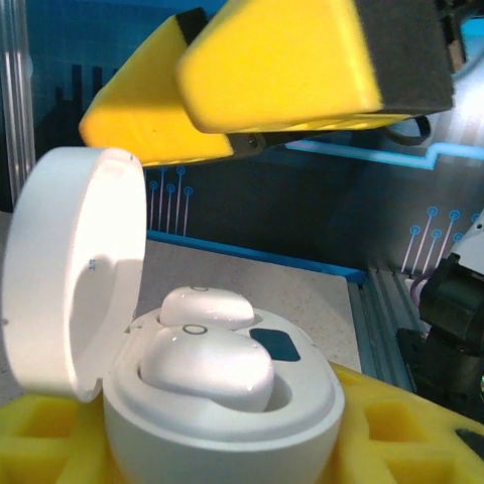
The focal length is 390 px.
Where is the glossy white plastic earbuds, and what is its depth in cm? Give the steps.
Location: (208, 366)
Edge pixels: (148, 347), (272, 381)
Apparent size = √((272 - 148)² + (381 - 347)²) = 129 px
Actual size ≈ 2.0 cm
Depth = focal length · actual size / apparent size = 390 · 2.0 / 129 = 6.0 cm
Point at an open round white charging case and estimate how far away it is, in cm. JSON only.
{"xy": [231, 429], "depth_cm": 4.9}
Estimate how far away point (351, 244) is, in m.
0.74
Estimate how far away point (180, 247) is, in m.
0.74
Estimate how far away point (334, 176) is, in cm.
70.3
